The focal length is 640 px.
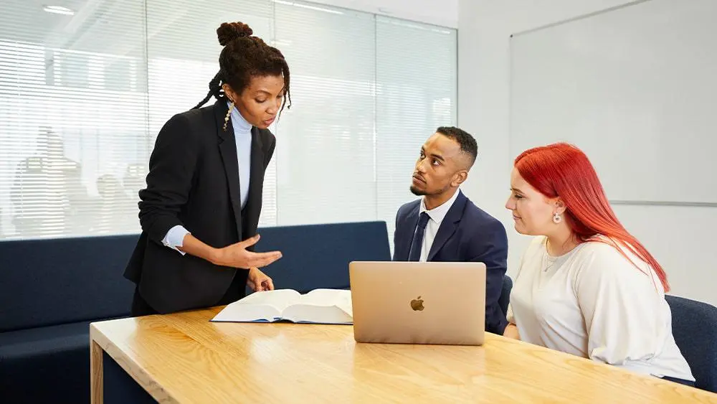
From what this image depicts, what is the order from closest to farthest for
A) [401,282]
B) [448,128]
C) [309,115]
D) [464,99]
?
[401,282]
[448,128]
[309,115]
[464,99]

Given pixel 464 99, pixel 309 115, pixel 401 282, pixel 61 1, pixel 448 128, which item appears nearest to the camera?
pixel 401 282

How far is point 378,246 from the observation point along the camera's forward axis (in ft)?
15.2

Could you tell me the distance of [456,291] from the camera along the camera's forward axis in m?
1.56

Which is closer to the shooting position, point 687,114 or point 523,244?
point 687,114

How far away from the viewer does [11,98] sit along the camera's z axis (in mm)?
3529

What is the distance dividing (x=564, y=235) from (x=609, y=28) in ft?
9.99

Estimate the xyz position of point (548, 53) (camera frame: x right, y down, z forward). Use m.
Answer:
(1.44, -1.13, 4.87)

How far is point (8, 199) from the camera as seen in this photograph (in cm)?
354

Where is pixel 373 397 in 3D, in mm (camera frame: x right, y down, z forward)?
(30, 377, 1239)

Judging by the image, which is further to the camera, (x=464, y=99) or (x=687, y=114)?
(x=464, y=99)

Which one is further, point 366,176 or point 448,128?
point 366,176

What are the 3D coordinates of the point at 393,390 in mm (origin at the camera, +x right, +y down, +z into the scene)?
(69, 375, 1276)

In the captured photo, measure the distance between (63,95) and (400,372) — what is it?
121 inches

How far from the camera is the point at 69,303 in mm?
3393

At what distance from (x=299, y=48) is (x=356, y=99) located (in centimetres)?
62

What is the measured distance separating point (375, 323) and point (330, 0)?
3.64m

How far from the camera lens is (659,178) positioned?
4.17 metres

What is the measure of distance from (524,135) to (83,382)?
141 inches

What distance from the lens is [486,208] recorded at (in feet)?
17.9

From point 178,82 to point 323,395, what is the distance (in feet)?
10.7

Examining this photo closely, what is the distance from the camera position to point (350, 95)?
16.2ft

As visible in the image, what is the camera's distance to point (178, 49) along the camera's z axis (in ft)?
13.5
